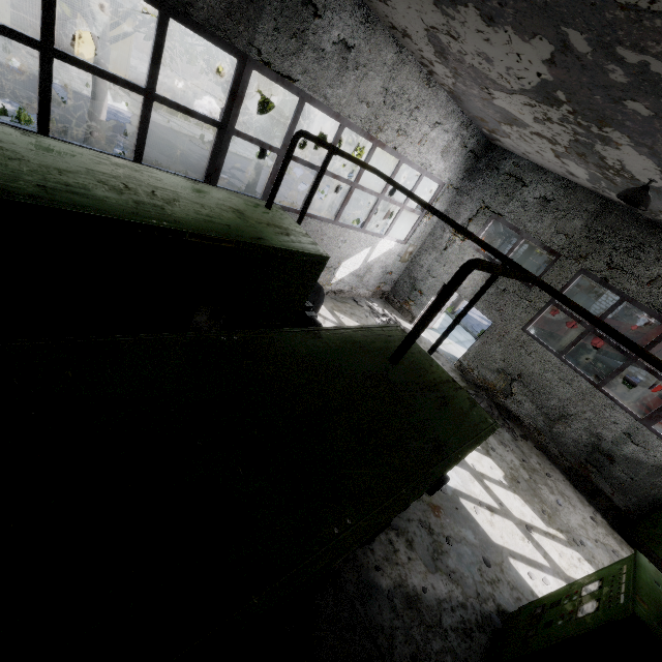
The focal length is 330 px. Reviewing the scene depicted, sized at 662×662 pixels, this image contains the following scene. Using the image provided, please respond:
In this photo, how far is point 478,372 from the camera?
39.9ft

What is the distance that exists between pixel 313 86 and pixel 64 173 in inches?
204

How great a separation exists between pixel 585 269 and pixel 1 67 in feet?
80.5

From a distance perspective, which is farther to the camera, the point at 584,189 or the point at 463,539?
the point at 584,189

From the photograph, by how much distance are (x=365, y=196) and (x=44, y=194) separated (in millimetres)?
36946

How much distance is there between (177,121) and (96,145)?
50.5 feet

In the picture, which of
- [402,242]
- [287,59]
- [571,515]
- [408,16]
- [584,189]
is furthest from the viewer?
[402,242]

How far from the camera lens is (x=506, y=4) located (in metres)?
3.91

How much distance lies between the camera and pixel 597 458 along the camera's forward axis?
988 cm

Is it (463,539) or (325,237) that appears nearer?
(463,539)

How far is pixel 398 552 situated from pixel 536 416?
7.82 metres

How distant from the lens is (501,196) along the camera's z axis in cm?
1141

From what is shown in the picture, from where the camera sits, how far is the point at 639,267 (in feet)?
29.8

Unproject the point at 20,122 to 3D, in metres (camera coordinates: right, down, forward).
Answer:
(-10.04, -6.73, 10.69)

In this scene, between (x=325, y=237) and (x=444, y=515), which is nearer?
(x=444, y=515)

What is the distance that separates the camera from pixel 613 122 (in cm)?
508

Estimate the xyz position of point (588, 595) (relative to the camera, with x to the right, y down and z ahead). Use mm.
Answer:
(3501, 3599, 4508)

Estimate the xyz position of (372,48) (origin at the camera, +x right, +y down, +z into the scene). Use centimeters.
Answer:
(89, -602, 704)

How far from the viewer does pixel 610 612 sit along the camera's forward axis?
12.8 ft

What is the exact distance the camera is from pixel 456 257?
12.5 meters

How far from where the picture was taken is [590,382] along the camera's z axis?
32.7 ft

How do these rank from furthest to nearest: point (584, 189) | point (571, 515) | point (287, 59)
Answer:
point (584, 189) → point (571, 515) → point (287, 59)

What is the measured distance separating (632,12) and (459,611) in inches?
305
